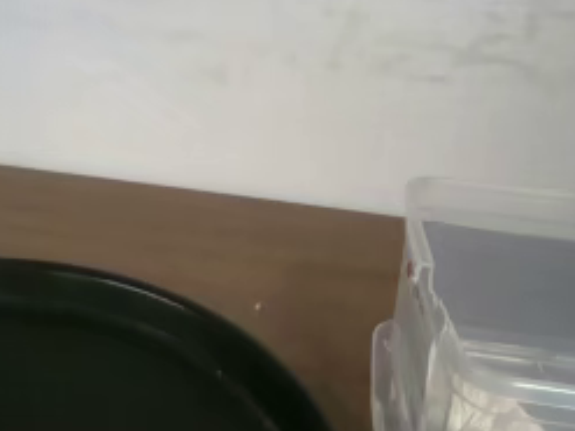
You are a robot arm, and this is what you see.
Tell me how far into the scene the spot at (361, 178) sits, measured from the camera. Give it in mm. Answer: 638
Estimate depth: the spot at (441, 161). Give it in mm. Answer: 629
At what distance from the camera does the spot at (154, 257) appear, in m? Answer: 0.525
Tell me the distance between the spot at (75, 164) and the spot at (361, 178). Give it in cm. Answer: 24.4
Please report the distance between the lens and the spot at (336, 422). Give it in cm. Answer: 38.6
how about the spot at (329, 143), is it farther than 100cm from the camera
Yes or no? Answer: no
